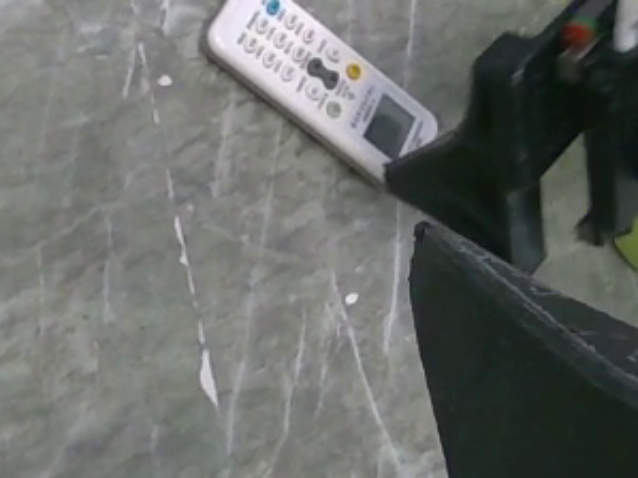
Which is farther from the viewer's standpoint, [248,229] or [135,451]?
[248,229]

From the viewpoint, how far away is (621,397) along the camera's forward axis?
0.08 meters

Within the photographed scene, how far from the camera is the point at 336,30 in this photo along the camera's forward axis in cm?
44.7

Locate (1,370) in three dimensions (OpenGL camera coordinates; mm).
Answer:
(-130, -54, -335)

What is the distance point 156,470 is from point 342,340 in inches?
4.39

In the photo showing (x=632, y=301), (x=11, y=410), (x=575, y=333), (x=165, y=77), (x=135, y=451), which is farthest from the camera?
(x=632, y=301)

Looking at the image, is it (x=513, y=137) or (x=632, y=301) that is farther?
(x=632, y=301)

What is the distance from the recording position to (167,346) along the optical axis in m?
0.38

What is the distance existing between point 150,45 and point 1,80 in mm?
75

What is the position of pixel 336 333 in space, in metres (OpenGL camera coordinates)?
(0.007, -0.046, -0.424)

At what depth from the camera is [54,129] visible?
358mm

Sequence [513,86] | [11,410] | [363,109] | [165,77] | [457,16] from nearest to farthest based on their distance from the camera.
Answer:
[513,86]
[11,410]
[165,77]
[363,109]
[457,16]

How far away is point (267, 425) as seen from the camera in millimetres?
398

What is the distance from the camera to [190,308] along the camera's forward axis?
0.38m

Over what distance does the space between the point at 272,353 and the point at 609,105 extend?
194mm

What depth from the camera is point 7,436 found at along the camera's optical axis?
0.33 meters

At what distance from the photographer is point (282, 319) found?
408mm

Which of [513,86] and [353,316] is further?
[353,316]

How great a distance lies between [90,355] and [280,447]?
101 millimetres

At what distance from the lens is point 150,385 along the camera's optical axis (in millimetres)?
370

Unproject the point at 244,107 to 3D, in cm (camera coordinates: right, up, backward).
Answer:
(-3.7, 6.5, -41.1)

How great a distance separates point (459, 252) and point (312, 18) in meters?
0.31

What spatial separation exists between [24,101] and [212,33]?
0.09m
